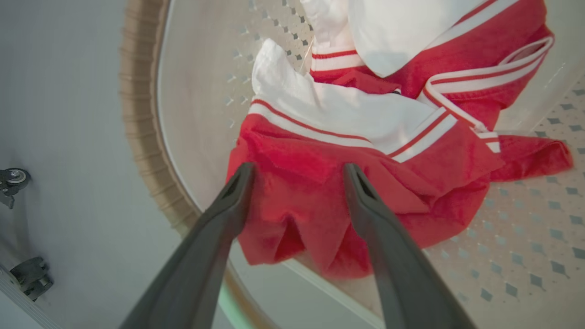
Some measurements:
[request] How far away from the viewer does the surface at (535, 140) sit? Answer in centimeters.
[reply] 15.9 cm
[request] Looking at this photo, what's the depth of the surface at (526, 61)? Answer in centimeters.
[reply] 15.8 cm
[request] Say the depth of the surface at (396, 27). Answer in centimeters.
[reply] 18.1 cm
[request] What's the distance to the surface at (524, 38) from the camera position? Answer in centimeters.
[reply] 15.9 cm
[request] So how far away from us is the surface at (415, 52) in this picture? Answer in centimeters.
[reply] 18.6 cm
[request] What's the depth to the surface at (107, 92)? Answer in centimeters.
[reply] 29.8 cm
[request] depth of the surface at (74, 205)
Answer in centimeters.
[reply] 40.0 cm
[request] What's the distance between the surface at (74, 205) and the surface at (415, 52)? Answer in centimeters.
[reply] 58.4 cm
